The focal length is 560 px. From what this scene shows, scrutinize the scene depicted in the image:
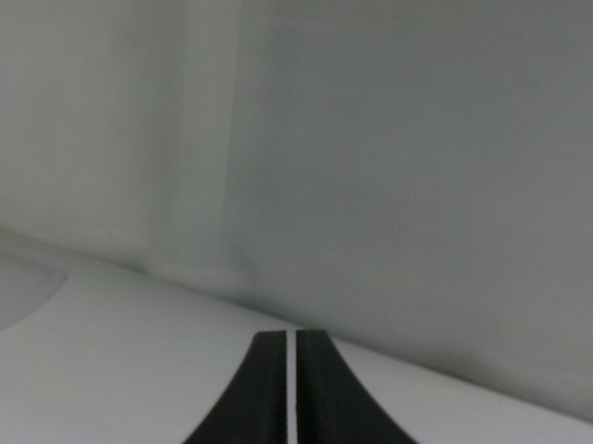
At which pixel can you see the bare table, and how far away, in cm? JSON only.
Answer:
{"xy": [64, 369], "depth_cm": 52.7}

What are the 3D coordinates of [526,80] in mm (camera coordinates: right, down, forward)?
(183, -112, 457)

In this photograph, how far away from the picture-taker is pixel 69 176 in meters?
0.65

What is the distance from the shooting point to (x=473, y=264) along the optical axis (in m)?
0.55

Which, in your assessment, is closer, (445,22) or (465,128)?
(445,22)

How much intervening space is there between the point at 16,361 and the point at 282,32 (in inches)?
15.62

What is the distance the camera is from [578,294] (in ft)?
1.74

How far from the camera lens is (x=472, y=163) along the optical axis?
50.1 cm

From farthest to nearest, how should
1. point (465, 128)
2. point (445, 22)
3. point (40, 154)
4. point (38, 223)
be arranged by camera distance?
point (38, 223) → point (40, 154) → point (465, 128) → point (445, 22)

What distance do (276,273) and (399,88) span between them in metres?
0.24

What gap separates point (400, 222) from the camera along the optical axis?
54.8cm

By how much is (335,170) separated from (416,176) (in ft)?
0.25

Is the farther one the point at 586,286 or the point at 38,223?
the point at 38,223

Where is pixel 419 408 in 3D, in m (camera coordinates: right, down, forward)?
(0.117, 0.178, 0.540)

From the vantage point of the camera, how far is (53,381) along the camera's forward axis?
512 mm

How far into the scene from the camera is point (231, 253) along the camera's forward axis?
62.8cm

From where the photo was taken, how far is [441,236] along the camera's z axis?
21.33 inches

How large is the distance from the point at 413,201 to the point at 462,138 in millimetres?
74
